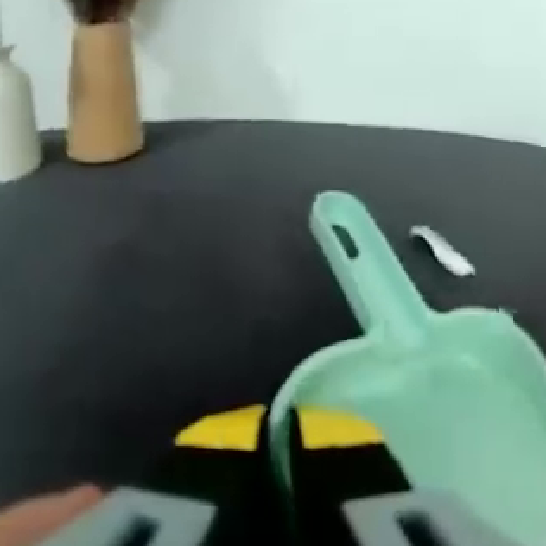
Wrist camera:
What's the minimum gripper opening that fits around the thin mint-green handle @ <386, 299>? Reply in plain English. I'd put it at 2.9 cm.
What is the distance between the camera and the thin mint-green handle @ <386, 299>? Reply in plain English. The thin mint-green handle @ <386, 299> sits about 15.5 cm away.
